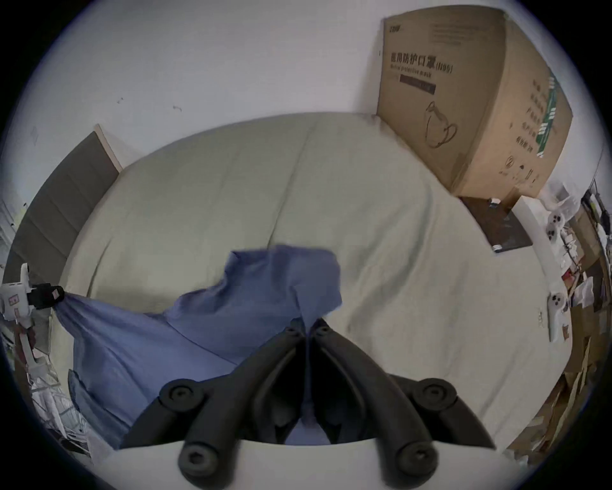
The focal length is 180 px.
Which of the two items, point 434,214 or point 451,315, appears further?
point 434,214

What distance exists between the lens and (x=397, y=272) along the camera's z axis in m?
0.234

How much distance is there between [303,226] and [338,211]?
0.068 meters

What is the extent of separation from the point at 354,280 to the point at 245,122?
78.5cm

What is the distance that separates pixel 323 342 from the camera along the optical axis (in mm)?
76

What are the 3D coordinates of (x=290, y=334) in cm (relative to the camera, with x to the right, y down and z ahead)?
(-0.8, 4.5, 8.5)

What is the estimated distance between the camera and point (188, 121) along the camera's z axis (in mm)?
611

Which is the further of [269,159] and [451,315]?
[269,159]

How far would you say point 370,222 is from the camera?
0.285 meters

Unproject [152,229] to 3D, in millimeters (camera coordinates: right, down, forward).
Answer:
(-348, -36, 313)

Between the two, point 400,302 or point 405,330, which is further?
point 400,302

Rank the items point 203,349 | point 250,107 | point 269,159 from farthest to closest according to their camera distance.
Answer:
point 250,107 → point 269,159 → point 203,349

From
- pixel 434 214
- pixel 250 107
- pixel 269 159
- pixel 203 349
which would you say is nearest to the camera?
pixel 203 349

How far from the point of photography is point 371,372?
52mm

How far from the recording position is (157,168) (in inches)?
19.73

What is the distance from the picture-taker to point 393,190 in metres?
0.331

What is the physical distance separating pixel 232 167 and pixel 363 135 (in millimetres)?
407

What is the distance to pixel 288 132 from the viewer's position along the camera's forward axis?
514 millimetres

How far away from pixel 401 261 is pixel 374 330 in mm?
109

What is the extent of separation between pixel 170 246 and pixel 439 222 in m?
0.510

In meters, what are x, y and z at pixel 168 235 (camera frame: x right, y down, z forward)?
(-0.278, -0.020, 0.298)

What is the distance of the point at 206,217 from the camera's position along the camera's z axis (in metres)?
0.315

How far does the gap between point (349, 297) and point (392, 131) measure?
2.034 ft
